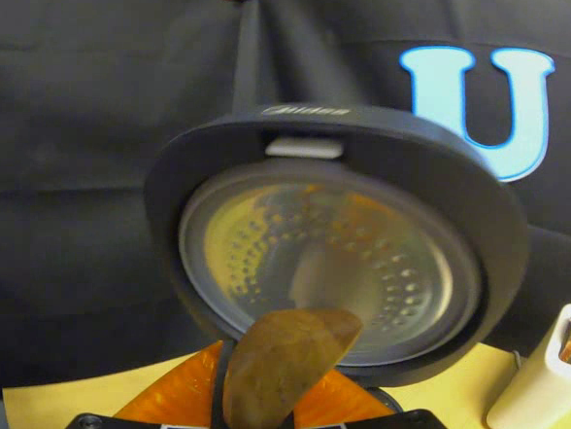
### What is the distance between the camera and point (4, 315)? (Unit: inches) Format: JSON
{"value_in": 22.8}

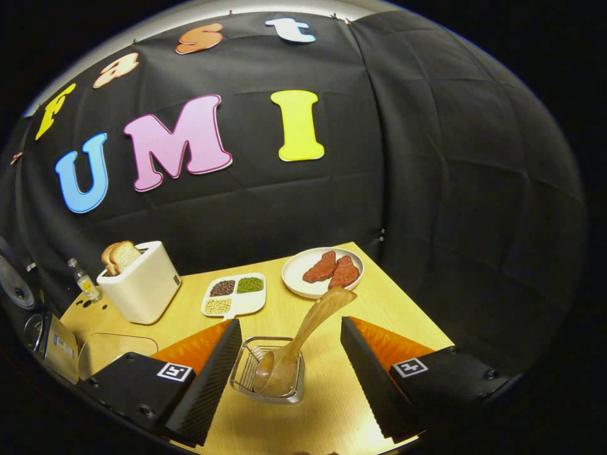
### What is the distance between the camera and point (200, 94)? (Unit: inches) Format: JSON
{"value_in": 18.5}

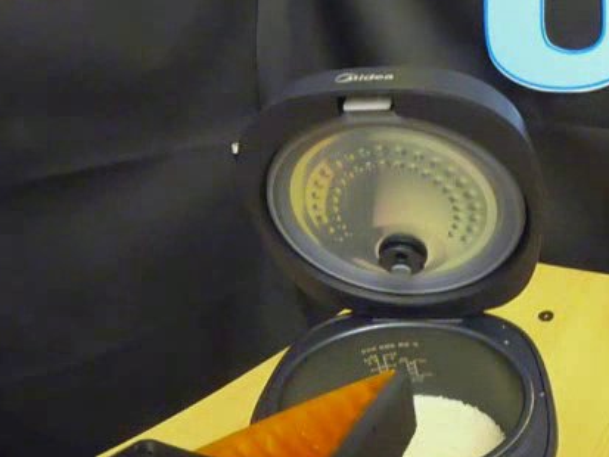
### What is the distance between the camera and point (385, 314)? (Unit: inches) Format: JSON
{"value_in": 17.4}

